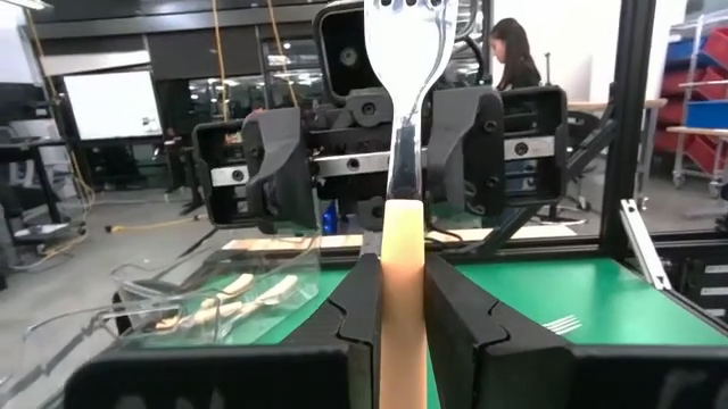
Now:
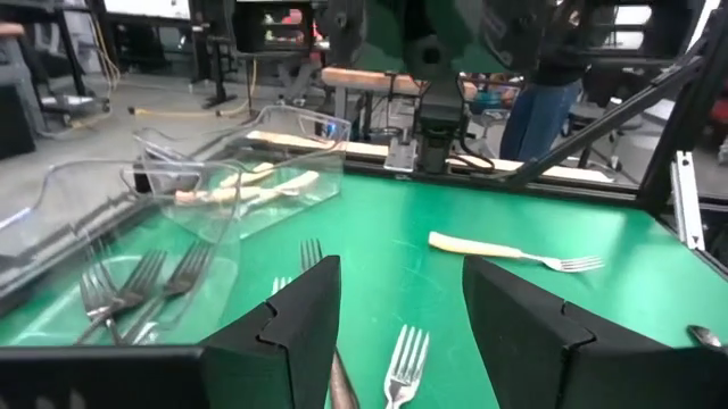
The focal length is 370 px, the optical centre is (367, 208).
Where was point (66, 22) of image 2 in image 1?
[41, 156]
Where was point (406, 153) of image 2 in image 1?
[379, 240]
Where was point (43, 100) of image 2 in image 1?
[16, 233]
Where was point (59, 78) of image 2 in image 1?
[33, 209]
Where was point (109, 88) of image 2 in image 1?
[85, 210]
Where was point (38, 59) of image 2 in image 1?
[12, 194]
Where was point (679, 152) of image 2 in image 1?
[623, 201]
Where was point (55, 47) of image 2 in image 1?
[29, 180]
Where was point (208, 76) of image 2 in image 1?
[183, 183]
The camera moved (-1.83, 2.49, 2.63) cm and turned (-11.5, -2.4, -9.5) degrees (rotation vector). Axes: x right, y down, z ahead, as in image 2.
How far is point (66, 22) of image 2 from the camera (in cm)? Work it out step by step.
Match in image 1: (41, 156)
Lens distortion: small
With the camera's turn undone = (41, 156) rotated by (11.5, 2.4, 9.5) degrees = (67, 26)
Parallax in y = 26 - 22 = 4 px, too small to triangulate
Depth ≈ 308.7 cm
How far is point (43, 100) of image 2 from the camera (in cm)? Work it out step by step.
Match in image 1: (16, 233)
Lens distortion: small
With the camera's turn undone = (16, 233) rotated by (11.5, 2.4, 9.5) degrees = (44, 103)
Parallax in y = 103 - 100 = 3 px, too small to triangulate
Depth ≈ 306.9 cm
